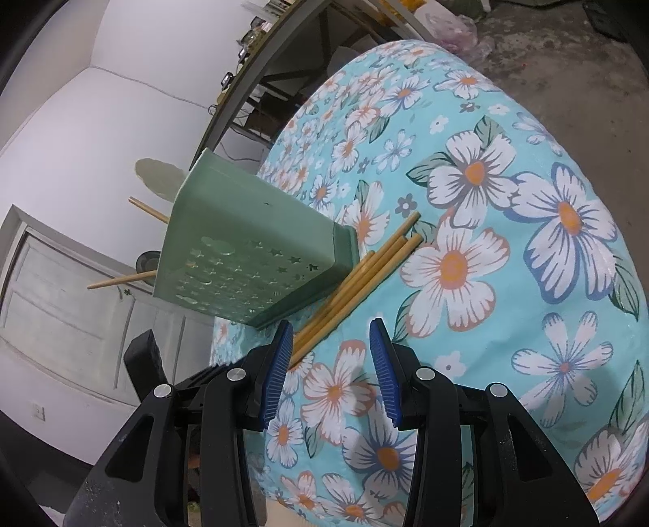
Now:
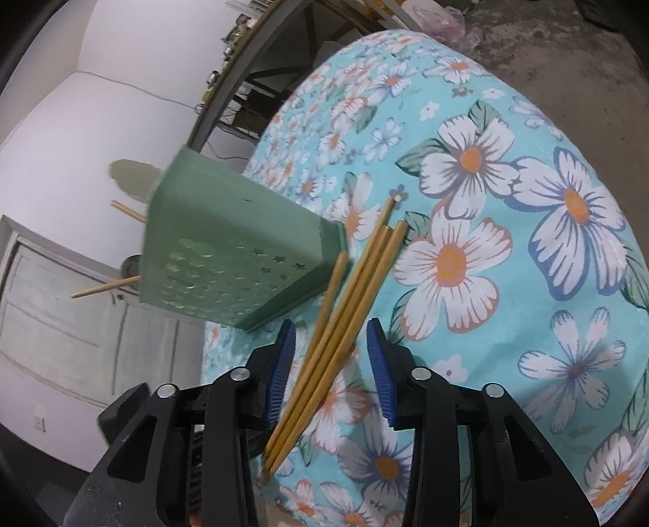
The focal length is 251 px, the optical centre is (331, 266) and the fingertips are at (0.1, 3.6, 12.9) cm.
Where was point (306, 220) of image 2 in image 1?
[320, 224]
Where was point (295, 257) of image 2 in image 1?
[309, 259]
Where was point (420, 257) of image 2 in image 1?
[426, 262]
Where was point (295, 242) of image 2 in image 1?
[309, 244]
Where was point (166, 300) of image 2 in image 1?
[180, 295]
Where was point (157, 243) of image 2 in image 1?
[177, 241]
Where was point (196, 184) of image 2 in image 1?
[218, 186]
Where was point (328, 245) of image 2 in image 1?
[340, 248]
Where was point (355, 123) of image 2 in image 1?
[368, 133]
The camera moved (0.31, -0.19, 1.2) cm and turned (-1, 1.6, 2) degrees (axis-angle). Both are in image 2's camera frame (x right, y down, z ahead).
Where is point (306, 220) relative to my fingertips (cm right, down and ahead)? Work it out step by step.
Same point in image 1: (320, 224)
Lens distortion: small
Without the rotation = (320, 224) rotated by (1, -1.6, -2) degrees = (311, 220)
Parallax in x = 311 - 306 = 5 px, too small to triangulate
Depth by eye ≈ 18.1 cm
Right of the camera = (x - centre x) · depth / focal length = (306 - 331) · 18.1 / 251 = -1.8 cm
Down from the camera = (y - centre y) · depth / focal length = (220 - 266) · 18.1 / 251 = -3.3 cm
From the fingertips = (right, down, depth) - fingertips = (-1.8, -3.3, 18.1) - (0.1, 3.6, 12.9) = (-1.9, -6.9, 5.2) cm
Between the fingers? no
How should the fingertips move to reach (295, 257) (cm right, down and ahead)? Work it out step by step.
Same point in image 1: (309, 259)
Lens distortion: small
Without the rotation = (309, 259) rotated by (1, -1.6, -2) degrees = (302, 255)
Parallax in x = 302 - 295 = 7 px, too small to triangulate
Depth by eye ≈ 16.5 cm
Right of the camera = (x - centre x) · depth / focal length = (295 - 331) · 16.5 / 251 = -2.4 cm
Down from the camera = (y - centre y) · depth / focal length = (257 - 266) · 16.5 / 251 = -0.6 cm
From the fingertips = (right, down, depth) - fingertips = (-2.4, -0.6, 16.5) - (0.1, 3.6, 12.9) = (-2.5, -4.2, 3.6) cm
Between the fingers? no
